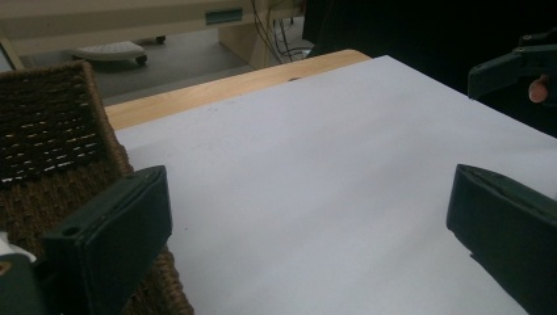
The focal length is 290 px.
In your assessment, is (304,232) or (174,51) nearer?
(304,232)

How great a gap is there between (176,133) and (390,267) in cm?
30.8

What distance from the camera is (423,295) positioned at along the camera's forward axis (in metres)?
0.259

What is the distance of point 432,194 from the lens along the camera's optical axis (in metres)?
0.350

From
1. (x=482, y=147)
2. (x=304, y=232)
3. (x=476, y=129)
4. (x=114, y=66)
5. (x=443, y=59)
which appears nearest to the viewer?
(x=304, y=232)

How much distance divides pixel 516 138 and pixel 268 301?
0.484 meters

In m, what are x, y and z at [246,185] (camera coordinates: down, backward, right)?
(0.033, -0.336, -0.038)

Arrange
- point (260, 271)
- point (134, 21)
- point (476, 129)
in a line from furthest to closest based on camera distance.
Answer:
1. point (134, 21)
2. point (476, 129)
3. point (260, 271)

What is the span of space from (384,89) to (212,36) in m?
1.984

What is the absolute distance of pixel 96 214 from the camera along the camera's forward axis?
61 mm

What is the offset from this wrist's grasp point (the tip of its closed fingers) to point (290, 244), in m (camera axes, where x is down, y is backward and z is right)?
(0.079, -0.171, 0.003)

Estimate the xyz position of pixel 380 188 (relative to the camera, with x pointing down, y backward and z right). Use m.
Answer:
(0.038, -0.353, 0.126)

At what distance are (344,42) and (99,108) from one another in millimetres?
1571

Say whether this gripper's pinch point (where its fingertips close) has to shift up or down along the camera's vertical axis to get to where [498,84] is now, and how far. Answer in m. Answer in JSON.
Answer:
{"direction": "up", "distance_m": 0.067}

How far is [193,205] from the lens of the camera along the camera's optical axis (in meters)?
0.308

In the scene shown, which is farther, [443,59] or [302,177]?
[443,59]

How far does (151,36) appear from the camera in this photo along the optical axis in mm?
1336

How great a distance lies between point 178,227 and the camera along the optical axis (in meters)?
0.286

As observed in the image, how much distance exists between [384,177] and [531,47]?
19.4cm

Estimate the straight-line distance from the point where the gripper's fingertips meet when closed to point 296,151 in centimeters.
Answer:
27.6

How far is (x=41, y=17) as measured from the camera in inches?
41.47

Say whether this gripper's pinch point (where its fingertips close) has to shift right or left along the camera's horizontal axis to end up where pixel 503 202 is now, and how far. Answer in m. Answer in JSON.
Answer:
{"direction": "right", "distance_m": 0.045}

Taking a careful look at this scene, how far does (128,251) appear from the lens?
0.222 feet

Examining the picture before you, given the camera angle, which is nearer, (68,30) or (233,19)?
(68,30)

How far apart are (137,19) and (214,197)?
1276 millimetres

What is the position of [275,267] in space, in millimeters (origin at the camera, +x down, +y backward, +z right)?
(102, -266, -3)

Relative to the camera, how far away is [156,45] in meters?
1.992
